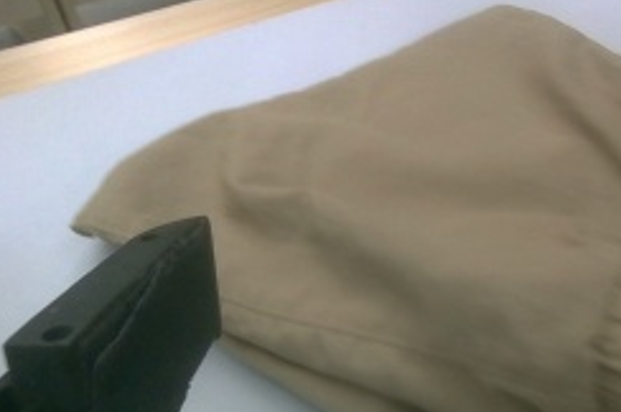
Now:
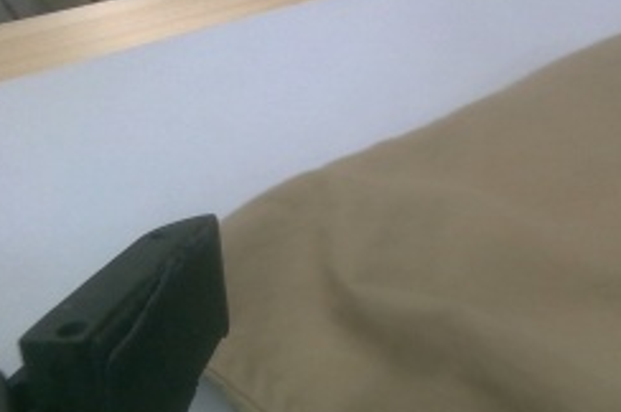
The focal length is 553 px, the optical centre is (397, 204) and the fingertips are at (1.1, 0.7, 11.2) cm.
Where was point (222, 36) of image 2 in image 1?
[185, 53]
